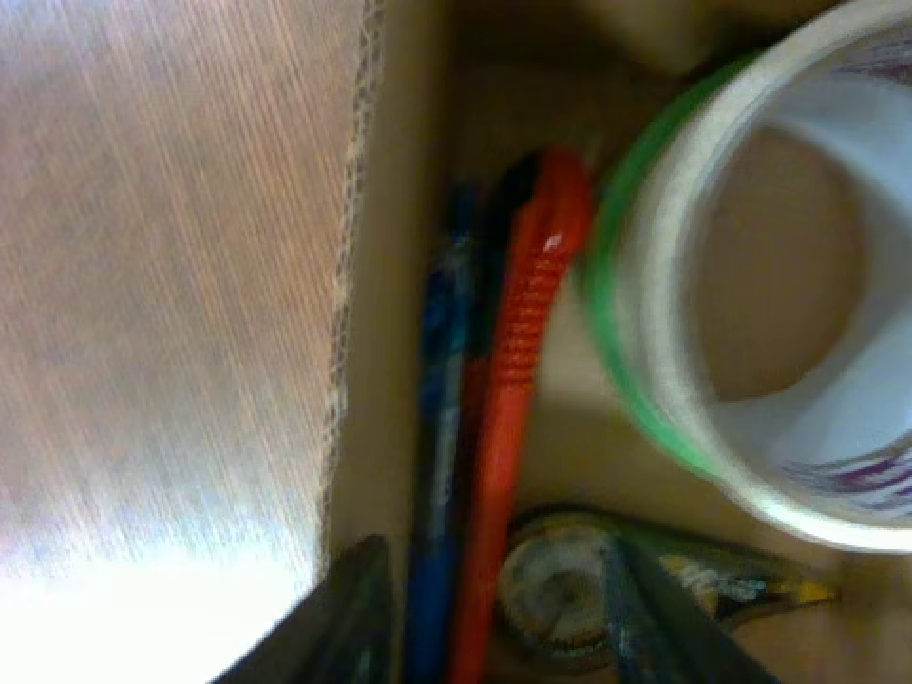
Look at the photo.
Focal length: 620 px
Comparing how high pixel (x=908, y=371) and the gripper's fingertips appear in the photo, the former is higher.
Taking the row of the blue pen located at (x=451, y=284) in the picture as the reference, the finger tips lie below it.
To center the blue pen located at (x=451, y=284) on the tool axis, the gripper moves 1.2 centimetres to the left and 2.3 centimetres up.
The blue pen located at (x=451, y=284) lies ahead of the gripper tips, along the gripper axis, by 6.5 centimetres.
